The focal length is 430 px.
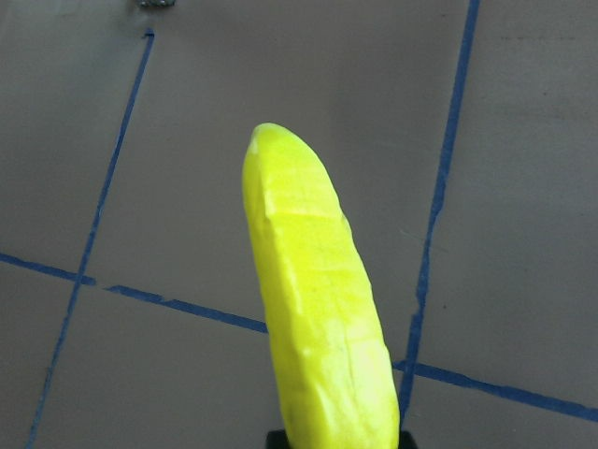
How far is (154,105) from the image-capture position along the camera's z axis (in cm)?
54.8

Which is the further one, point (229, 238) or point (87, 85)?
point (87, 85)

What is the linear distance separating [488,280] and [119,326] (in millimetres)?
391

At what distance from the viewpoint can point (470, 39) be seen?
430 millimetres

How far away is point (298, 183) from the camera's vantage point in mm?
162

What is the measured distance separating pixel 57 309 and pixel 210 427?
0.813 feet

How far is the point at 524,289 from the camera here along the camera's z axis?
0.363 meters

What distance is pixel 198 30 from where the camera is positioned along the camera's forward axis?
1.814ft

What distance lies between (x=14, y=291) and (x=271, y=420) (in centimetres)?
38.3

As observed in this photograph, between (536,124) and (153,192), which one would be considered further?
(153,192)

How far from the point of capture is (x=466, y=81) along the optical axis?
421mm

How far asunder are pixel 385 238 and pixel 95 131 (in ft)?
1.346

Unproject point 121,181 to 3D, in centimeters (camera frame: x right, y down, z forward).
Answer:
(-22.3, -5.2, 53.8)

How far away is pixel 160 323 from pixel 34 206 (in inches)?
10.43

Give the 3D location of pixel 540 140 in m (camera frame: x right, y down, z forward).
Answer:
(0.215, -0.074, 0.386)

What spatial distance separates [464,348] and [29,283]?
518 mm

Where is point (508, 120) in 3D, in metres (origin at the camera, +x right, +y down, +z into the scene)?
(0.193, -0.095, 0.399)

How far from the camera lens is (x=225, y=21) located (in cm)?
54.2

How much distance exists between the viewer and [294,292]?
0.140 m

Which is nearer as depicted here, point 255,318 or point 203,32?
point 255,318

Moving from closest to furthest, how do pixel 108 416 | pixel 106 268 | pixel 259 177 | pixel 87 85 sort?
pixel 259 177
pixel 108 416
pixel 106 268
pixel 87 85

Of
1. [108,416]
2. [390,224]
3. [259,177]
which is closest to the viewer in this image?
[259,177]

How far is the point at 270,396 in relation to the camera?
0.414 metres
